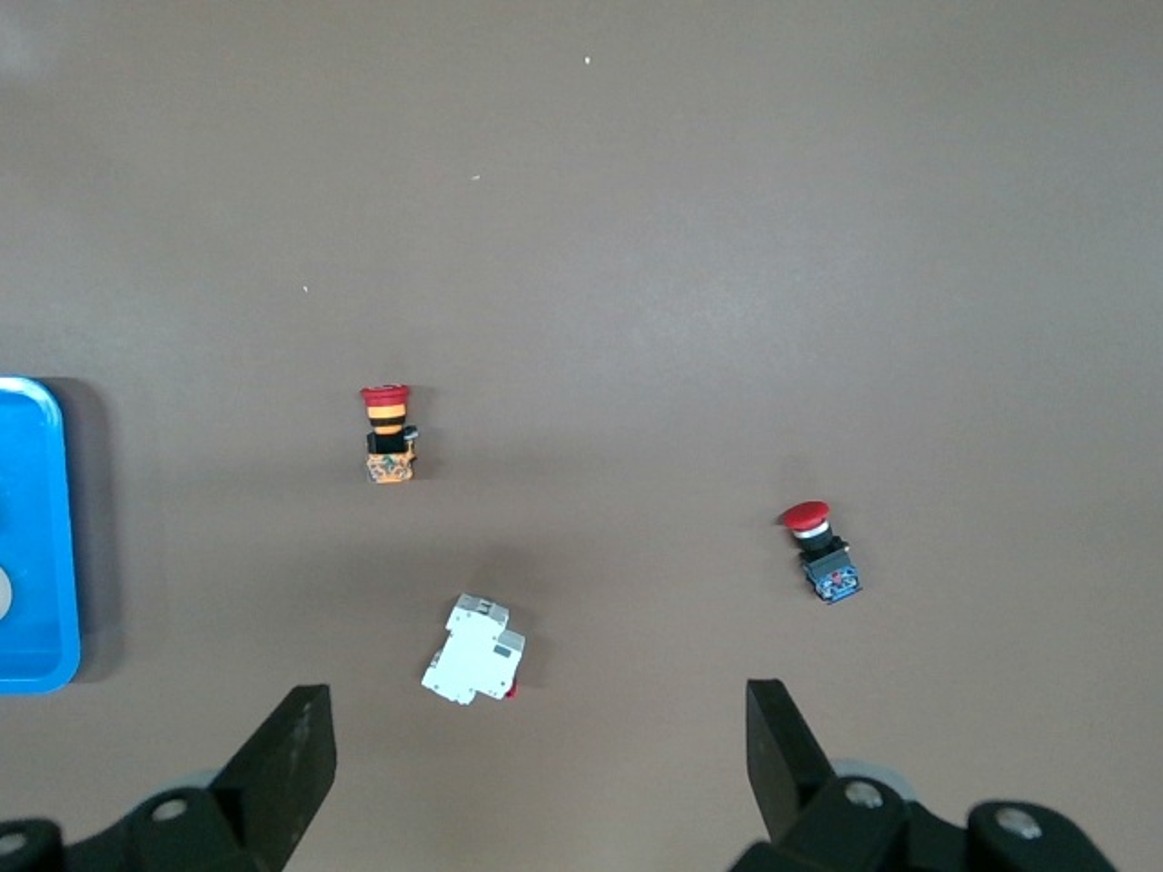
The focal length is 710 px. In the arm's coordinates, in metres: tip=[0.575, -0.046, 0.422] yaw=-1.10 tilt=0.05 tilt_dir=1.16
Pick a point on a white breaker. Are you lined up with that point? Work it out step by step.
White breaker: at (478, 658)
Where the gripper would land: (583, 469)
Offset right in the image ≈ -0.085 m
Offset up in the image ≈ -0.150 m
Image right, in the arm's axes = (cos(yaw), sin(yaw)) = (cos(-1.10), sin(-1.10)) = (0.454, -0.891)
Image up, in the arm's axes = (-sin(yaw), cos(yaw)) = (0.891, 0.454)
Move = offset right × image right + offset up × image up = -0.085 × (0.454, -0.891) + (-0.150) × (0.891, 0.454) = (-0.172, 0.008) m
New position = tip + move = (0.575, -0.046) + (-0.172, 0.008) = (0.403, -0.038) m
Distance to move = √((-0.172)² + 0.008²) = 0.172 m
Lined up (within 0.02 m)? 0.172 ≥ 0.02, so no
